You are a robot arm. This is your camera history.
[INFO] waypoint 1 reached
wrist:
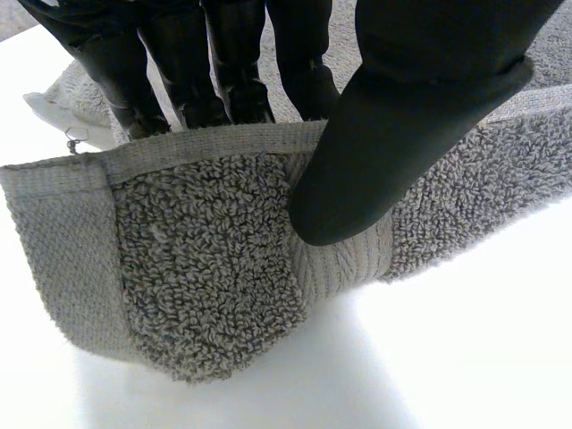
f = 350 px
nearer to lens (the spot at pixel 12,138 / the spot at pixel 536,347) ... the spot at pixel 536,347
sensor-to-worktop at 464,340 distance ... 239 mm
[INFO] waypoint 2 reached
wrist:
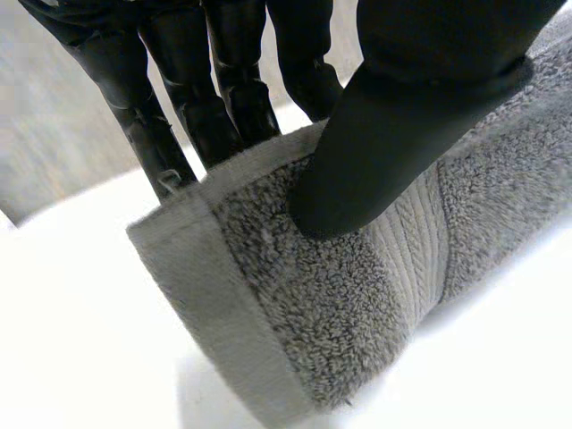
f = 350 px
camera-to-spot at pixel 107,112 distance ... 576 mm
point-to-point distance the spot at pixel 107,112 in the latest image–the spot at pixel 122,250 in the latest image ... 273 mm
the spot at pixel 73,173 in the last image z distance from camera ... 596 mm
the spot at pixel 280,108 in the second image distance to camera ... 677 mm
